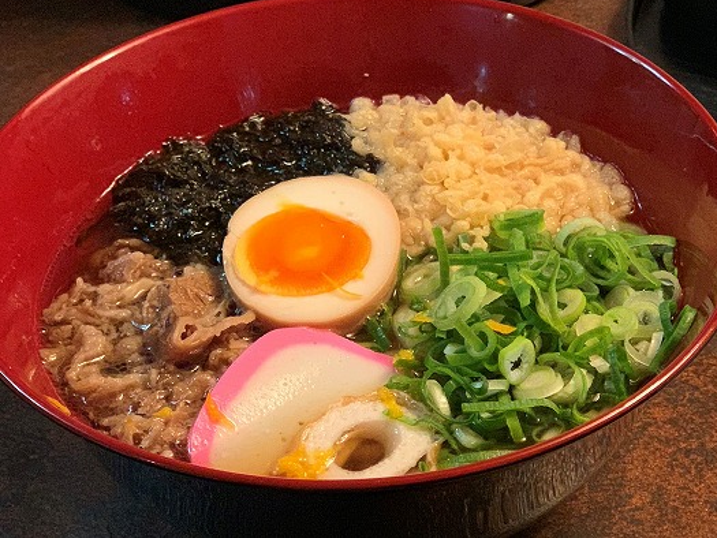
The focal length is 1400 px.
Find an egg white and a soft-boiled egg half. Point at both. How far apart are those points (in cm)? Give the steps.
Egg white: pixel (342, 298), depth ≈ 36.0 cm
Soft-boiled egg half: pixel (313, 253), depth ≈ 37.3 cm
Offset in the image plane ≈ 1.4 cm
Depth offset = 37.3 − 36.0 = 1.3 cm
Total distance = √(offset in the image plane² + depth offset²) = √(1.4² + 1.3²) = 1.9 cm
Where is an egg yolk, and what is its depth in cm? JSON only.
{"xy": [302, 251], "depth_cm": 37.3}
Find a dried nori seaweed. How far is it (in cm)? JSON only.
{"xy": [228, 176], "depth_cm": 39.5}
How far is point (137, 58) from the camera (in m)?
0.387
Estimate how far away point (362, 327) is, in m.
0.362
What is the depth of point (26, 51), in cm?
47.9
